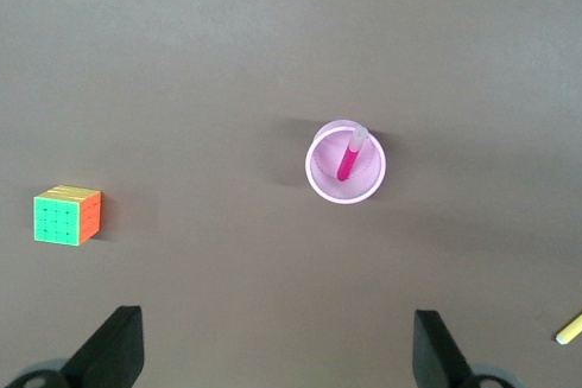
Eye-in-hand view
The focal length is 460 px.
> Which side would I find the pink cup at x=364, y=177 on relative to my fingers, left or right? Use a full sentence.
To line up with the pink cup at x=364, y=177, the gripper must shift right.
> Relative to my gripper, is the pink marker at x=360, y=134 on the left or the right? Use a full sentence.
Aligning the TCP with the pink marker at x=360, y=134 requires a shift to the right.
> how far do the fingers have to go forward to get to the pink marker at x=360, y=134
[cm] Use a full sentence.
Moving straight along its axis, the tool tip reaches the level of the pink marker at x=360, y=134 after 34.0 cm.
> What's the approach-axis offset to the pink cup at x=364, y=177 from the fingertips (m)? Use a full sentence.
Along where the gripper points, the separation between its tips and the pink cup at x=364, y=177 is 0.408 m.
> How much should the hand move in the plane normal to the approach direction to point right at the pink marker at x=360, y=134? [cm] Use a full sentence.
It's 6.7 cm to the right and 6.4 cm up in the gripper's frame.
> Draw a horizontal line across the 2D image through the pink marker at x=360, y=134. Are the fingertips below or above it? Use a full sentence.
The fingertips appear below the pink marker at x=360, y=134 in the 2D image.
